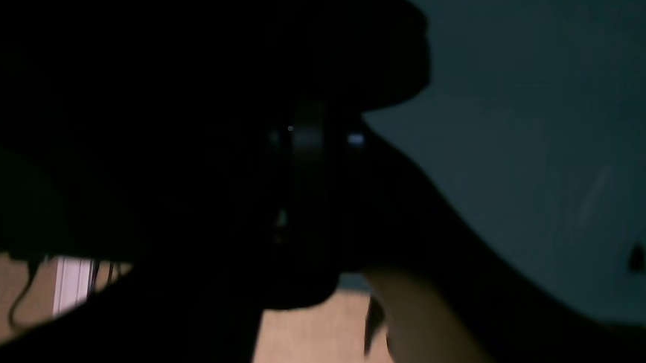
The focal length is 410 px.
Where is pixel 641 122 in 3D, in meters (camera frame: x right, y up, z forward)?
(0.190, 0.035, 0.239)

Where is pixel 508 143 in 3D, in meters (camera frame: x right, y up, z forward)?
(0.101, 0.021, 0.219)

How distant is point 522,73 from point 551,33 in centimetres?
2.7

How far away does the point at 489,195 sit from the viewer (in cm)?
22.2

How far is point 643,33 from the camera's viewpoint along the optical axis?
226 mm

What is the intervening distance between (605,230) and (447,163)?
0.388ft

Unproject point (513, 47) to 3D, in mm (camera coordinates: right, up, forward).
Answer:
(101, 70, 209)

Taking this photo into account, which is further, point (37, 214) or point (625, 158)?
point (625, 158)

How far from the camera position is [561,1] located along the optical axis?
0.210 meters

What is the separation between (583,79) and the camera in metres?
0.223

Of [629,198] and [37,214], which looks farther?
[629,198]

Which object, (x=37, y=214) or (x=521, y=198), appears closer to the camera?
(x=37, y=214)

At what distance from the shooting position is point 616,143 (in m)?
0.237

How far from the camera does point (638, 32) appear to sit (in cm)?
22.5

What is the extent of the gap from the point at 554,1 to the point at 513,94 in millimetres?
54

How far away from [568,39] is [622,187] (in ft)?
0.319

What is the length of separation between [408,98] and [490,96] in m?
0.049

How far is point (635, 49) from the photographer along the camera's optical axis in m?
0.227

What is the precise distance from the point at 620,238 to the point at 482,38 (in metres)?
0.155

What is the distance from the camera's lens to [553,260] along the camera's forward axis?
0.240 meters

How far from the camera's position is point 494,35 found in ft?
0.672
